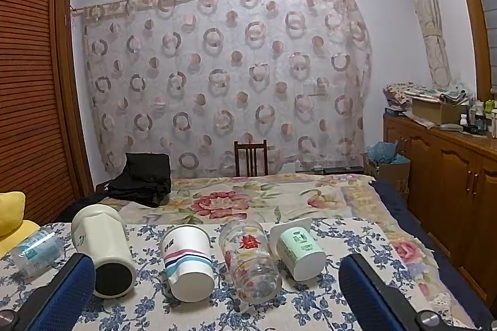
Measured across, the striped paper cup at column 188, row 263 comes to 6cm.
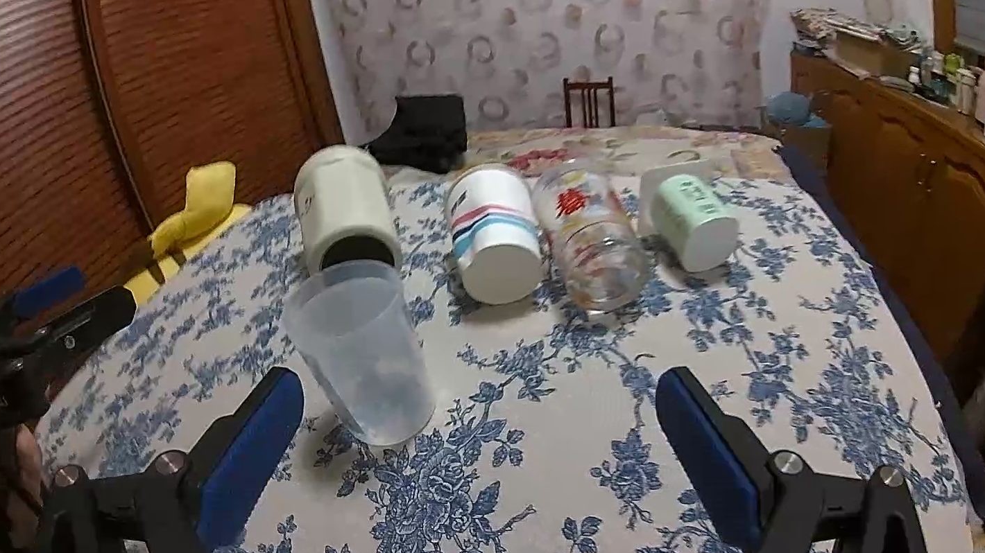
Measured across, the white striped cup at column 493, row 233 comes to 6cm.
